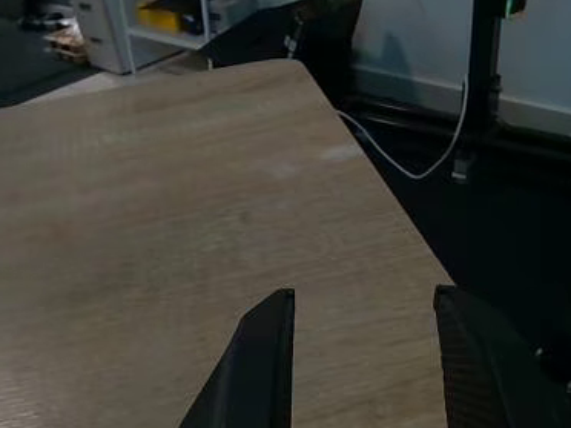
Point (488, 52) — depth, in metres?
Somewhere near 1.348 m.
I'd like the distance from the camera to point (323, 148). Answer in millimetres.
Roughly 413 mm.
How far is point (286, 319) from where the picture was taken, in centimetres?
Estimated at 9.6 cm.
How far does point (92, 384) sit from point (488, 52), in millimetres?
About 1270 mm apart.
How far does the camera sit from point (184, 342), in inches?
I'd say 11.1 in.
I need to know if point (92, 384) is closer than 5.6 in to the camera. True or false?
False.
